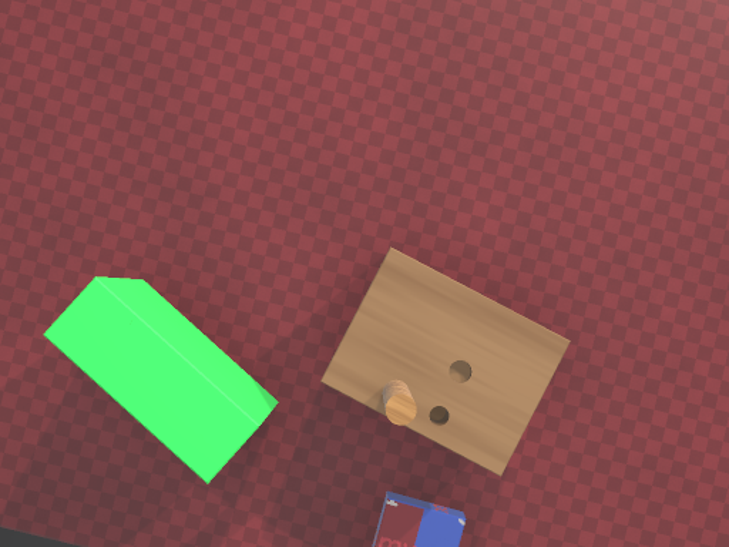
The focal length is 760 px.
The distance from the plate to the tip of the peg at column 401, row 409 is 0.051 m.
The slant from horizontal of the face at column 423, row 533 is 0°.
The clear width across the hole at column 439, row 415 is 0.010 m.
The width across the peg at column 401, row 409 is 0.013 m.
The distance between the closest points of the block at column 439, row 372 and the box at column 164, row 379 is 0.032 m.
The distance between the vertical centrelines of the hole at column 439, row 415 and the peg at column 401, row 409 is 0.024 m.
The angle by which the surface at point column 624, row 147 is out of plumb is 90°.
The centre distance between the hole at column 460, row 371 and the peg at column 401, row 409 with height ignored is 0.033 m.
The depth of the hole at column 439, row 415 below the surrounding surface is 0.016 m.
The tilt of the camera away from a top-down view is 2°.
